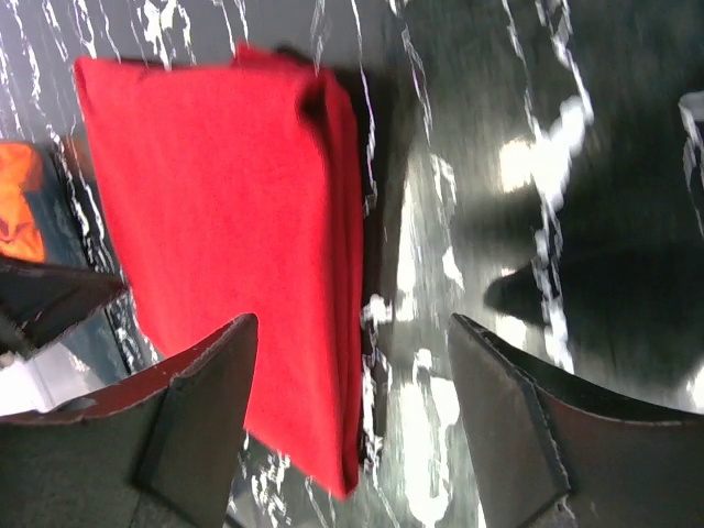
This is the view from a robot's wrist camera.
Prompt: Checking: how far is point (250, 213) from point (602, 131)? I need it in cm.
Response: The distance is about 14.0 centimetres.

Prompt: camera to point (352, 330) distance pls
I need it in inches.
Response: 7.8 inches or so.

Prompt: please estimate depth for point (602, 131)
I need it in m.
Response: About 0.113 metres.

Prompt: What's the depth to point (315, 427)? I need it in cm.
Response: Somewhere near 22.3 centimetres.

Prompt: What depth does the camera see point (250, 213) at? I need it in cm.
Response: Its depth is about 19.5 centimetres.

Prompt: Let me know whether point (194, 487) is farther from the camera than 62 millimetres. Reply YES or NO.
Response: YES

